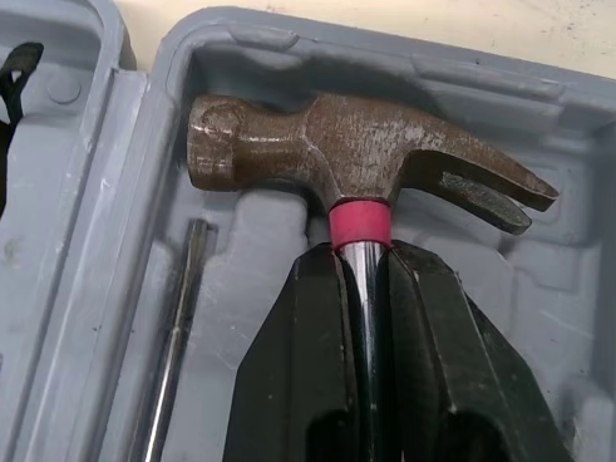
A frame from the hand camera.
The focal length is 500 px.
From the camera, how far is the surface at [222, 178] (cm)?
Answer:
10.1 centimeters.
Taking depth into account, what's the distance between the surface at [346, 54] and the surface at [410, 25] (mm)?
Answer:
31 millimeters.
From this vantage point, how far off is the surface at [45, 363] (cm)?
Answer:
10.0 centimeters.
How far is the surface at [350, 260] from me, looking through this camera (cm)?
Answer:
9.3 centimeters.
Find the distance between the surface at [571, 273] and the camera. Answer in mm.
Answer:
109 millimeters.
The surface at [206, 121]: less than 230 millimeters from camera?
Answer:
Yes.
